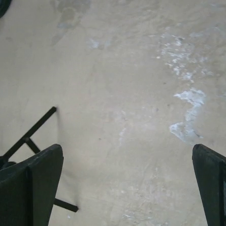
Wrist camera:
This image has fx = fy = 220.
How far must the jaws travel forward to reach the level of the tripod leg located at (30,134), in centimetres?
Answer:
~10.7 centimeters
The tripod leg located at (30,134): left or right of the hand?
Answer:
left
